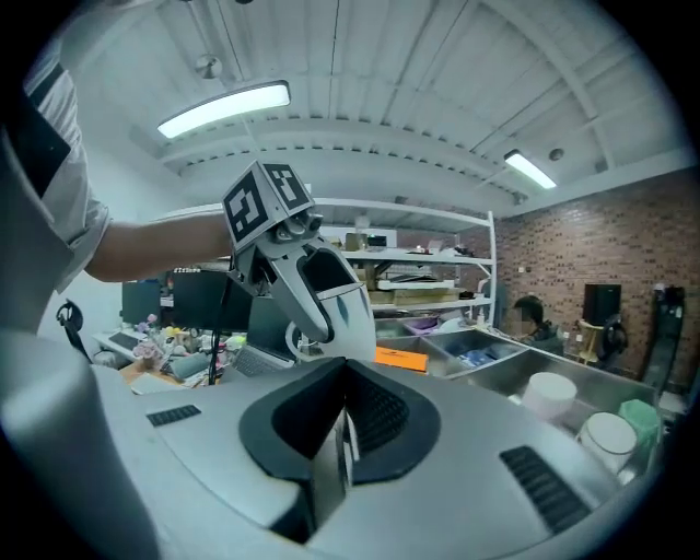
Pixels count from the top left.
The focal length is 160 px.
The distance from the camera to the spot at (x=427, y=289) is 1.30 m.
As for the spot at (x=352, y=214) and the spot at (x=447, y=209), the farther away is the spot at (x=447, y=209).
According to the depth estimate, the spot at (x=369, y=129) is 1.36 m from the camera.
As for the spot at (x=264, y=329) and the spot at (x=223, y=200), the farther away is the spot at (x=264, y=329).
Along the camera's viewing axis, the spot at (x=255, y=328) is 0.73 m out.
